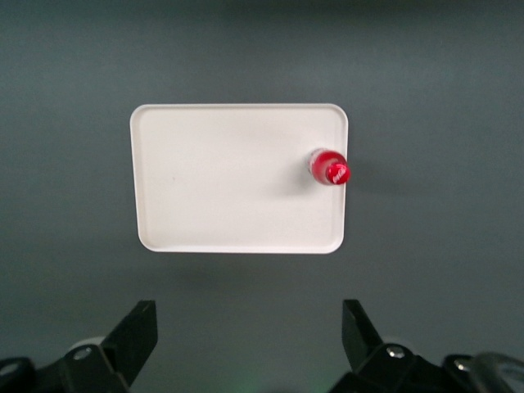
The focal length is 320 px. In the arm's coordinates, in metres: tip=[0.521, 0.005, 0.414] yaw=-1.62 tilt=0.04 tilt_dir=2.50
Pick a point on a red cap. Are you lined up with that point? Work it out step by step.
Red cap: pixel (337, 172)
Where the gripper would land: (267, 187)
Offset right in the picture: about 0.092 m
Offset up in the picture: about 0.042 m
Picture right, in the arm's axes = (cos(yaw), sin(yaw)) = (cos(-1.62), sin(-1.62)) = (-0.049, -0.999)
Picture up, in the arm's axes = (-sin(yaw), cos(yaw)) = (0.999, -0.049)
Move = offset right * picture right + offset up * picture up = 0.092 * (-0.049, -0.999) + 0.042 * (0.999, -0.049) = (0.037, -0.094) m
New position = tip + move = (0.521, 0.005) + (0.037, -0.094) = (0.558, -0.089) m
Length of the move = sqrt(0.037^2 + (-0.094)^2) = 0.101 m
Lined up (within 0.02 m)? 0.101 >= 0.02, so no
